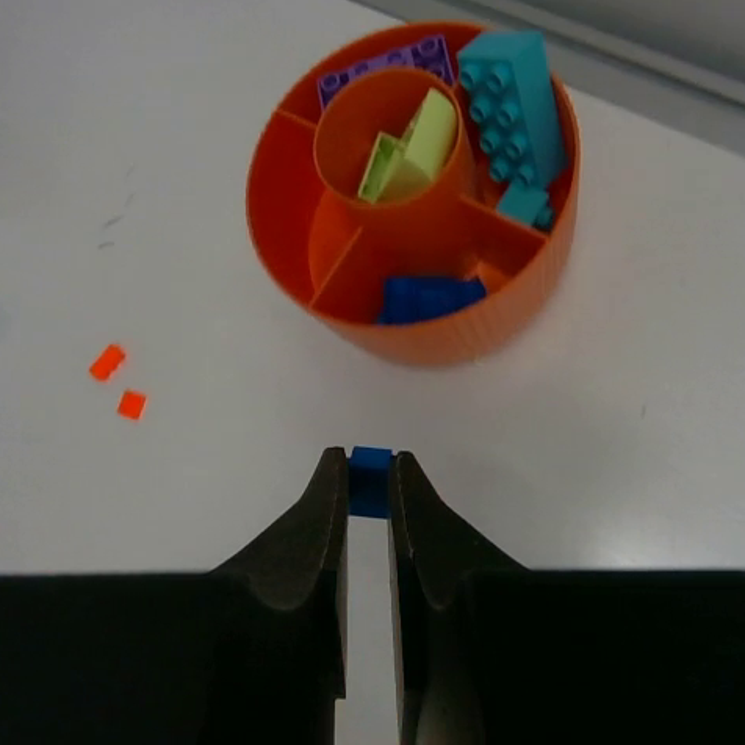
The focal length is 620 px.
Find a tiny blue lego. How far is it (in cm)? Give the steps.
Position in the image: (368, 462)
Edge pixels: (367, 516), (369, 448)
Size in pixels = √((369 - 367)² + (516 - 448)²) = 68 px
Actual size ≈ 1.6 cm
Depth = focal length · actual size / size in pixels = 620 · 1.6 / 68 = 14.6 cm
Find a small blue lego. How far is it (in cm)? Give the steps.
Position in the image: (504, 79)
Edge pixels: (496, 33), (526, 185)
Size in pixels = √((526 - 496)² + (185 - 33)²) = 155 px
Actual size ≈ 6.5 cm
Depth = focal length · actual size / size in pixels = 620 · 6.5 / 155 = 26.0 cm
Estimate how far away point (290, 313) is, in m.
0.373
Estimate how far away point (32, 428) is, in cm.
41.0
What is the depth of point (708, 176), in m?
0.321
